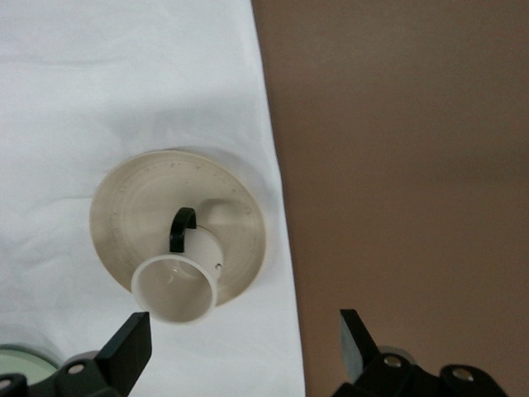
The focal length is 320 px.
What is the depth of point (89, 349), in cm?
51.2
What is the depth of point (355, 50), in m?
0.349
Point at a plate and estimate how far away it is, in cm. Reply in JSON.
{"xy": [136, 202], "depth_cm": 41.1}
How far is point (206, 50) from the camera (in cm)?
35.2
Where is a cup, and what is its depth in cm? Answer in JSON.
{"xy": [173, 285], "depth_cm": 44.9}
